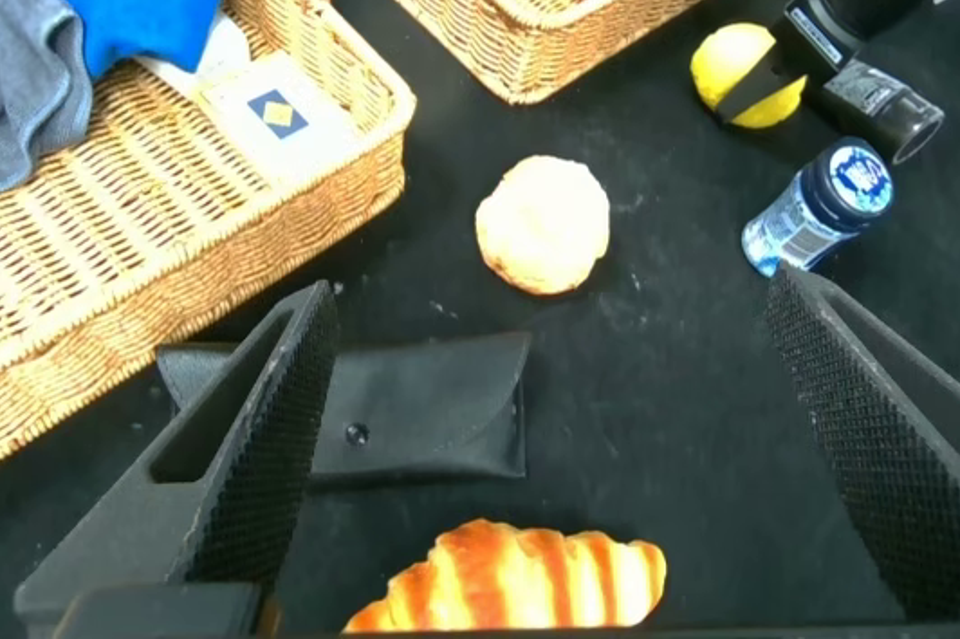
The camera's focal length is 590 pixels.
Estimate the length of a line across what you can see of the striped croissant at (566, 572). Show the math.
Physical size ≈ 12.2 cm
Edges: (398, 576), (665, 570)
Apparent size = √((665 − 398)² + (576 − 570)²) = 267 px
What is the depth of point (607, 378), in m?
0.330
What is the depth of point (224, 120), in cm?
32.2
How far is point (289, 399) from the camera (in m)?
0.095
